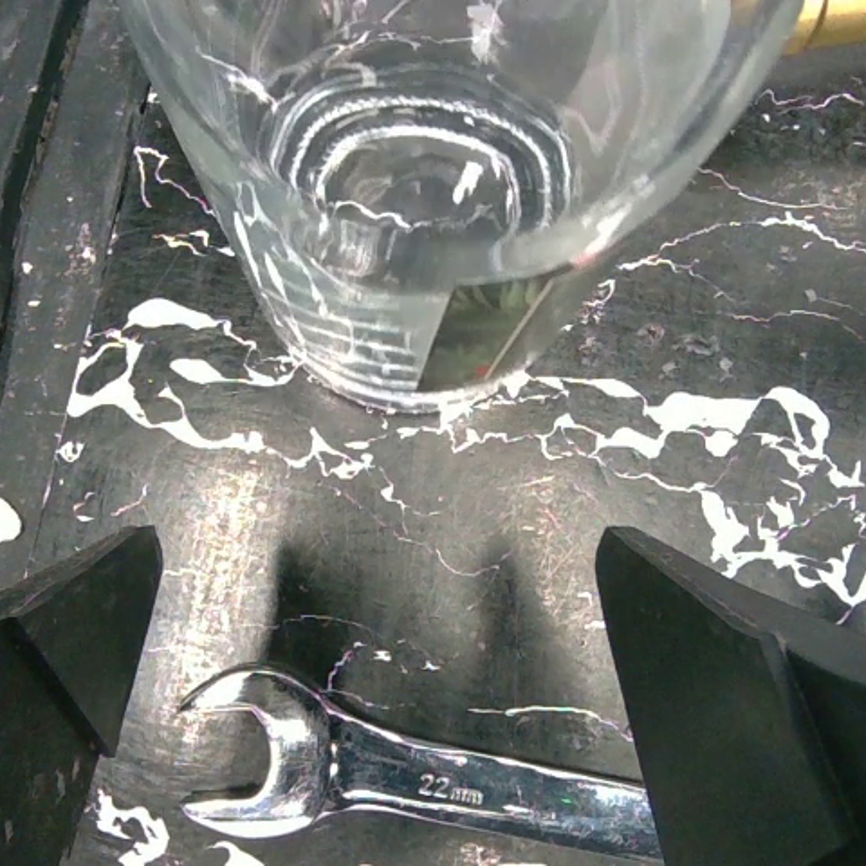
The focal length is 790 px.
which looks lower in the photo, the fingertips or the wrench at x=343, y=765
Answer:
the wrench at x=343, y=765
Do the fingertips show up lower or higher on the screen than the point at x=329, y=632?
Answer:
higher
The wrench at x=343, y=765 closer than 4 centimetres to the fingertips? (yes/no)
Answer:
no
